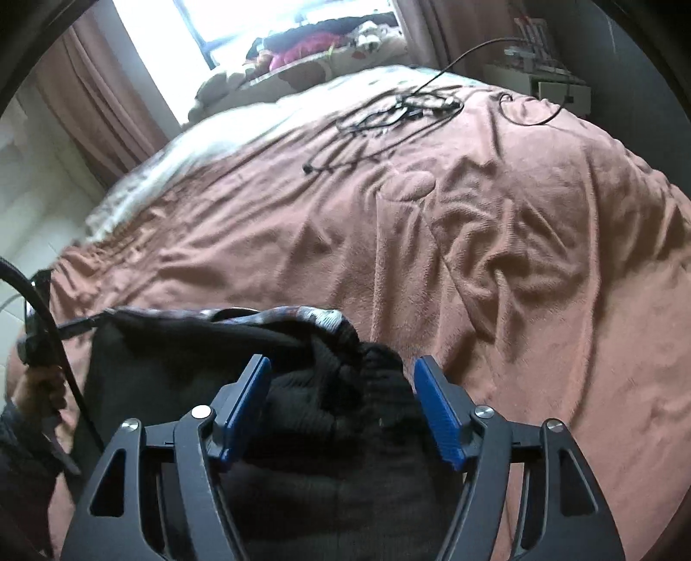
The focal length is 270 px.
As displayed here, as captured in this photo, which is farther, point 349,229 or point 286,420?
point 349,229

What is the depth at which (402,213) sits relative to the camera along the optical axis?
230mm

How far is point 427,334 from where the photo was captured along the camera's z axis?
0.555 feet

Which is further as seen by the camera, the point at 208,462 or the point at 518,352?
the point at 518,352

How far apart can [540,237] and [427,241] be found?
0.307ft

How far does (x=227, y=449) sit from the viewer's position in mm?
64

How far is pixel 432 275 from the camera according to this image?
0.618 ft

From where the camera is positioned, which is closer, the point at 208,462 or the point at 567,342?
the point at 208,462

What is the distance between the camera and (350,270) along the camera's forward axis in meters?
0.220

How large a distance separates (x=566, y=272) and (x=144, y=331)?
0.323 metres

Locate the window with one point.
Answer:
[224, 26]

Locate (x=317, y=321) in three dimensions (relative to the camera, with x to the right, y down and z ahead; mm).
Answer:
(-14, 19, 156)

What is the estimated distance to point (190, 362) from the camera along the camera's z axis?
6.68 inches

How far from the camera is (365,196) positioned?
10.37 inches

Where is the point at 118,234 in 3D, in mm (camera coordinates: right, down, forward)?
(-591, -143, 541)

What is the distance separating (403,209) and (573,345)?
0.177 metres

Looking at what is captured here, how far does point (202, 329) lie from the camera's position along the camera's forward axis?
167mm

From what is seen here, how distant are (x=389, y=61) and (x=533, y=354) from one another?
1.325 meters
